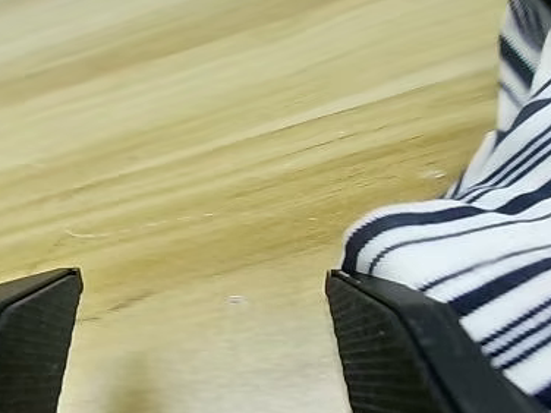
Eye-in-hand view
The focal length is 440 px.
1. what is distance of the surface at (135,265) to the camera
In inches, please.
4.8 inches
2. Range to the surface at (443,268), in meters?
0.098 meters
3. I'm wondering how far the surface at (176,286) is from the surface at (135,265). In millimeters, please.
16 millimeters
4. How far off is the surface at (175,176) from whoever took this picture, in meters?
0.145 meters
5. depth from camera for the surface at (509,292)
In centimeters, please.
9.0 centimeters
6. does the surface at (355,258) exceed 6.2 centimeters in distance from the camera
Yes
